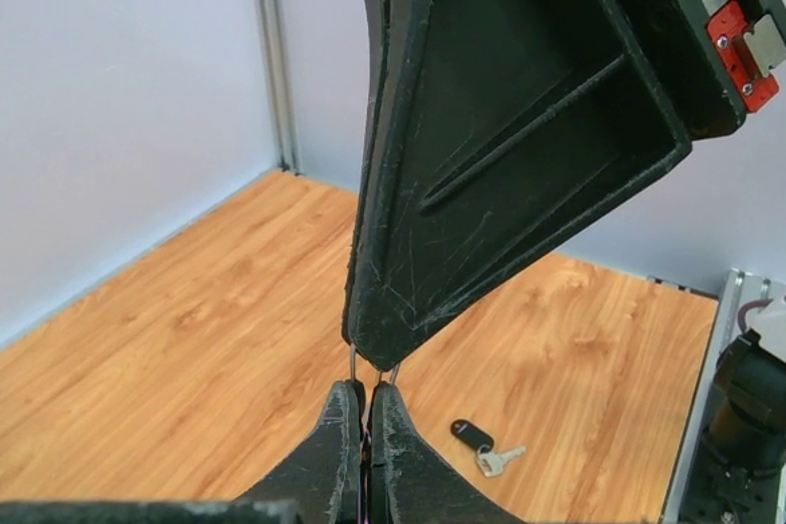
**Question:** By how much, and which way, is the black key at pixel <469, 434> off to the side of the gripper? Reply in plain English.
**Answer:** Just about 3.8 inches to the right.

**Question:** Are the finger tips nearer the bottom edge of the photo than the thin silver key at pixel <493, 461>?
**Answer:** No.

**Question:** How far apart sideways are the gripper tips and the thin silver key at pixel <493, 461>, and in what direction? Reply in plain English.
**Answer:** 4.5 inches to the right, approximately.

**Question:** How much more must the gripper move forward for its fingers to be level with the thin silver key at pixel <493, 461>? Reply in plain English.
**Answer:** Approx. 6.5 inches.

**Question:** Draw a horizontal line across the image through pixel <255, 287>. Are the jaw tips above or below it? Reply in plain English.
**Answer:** The jaw tips appear below pixel <255, 287> in the image.

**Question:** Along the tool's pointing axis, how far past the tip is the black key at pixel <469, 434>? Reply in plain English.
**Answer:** The black key at pixel <469, 434>: 7.7 inches.

